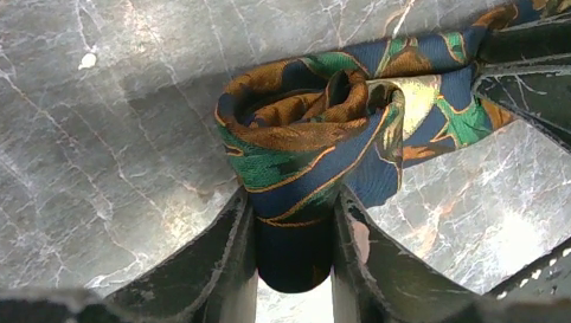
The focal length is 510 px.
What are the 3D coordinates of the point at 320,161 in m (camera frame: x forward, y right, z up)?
(0.117, 0.008, 0.000)

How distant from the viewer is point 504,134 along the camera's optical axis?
9.69 inches

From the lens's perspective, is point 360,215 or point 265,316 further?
point 265,316

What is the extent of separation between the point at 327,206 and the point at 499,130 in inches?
6.07

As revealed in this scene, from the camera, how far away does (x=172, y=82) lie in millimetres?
149

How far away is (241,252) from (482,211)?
0.193 m

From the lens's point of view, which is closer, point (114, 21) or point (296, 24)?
point (114, 21)

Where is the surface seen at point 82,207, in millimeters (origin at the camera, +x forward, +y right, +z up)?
(145, -56, -13)

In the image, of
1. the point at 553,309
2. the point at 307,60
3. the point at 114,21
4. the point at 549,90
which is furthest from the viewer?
the point at 549,90

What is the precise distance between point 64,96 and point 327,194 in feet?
0.239

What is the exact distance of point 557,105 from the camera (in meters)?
0.189

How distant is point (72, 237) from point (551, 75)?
0.168 meters

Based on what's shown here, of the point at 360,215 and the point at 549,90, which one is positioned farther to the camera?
the point at 549,90

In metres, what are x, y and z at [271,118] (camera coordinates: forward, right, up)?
(0.136, -0.004, 0.011)

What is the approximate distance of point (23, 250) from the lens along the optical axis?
140 millimetres

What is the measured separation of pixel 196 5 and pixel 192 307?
104 mm

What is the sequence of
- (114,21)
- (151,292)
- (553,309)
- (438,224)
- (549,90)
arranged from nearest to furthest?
(553,309), (151,292), (114,21), (549,90), (438,224)

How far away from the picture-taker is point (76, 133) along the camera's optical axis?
138mm

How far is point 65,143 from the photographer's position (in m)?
0.137

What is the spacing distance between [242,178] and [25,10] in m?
0.067

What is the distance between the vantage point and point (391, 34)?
18.9 centimetres

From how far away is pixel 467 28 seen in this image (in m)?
0.204

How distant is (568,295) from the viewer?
13.09 inches
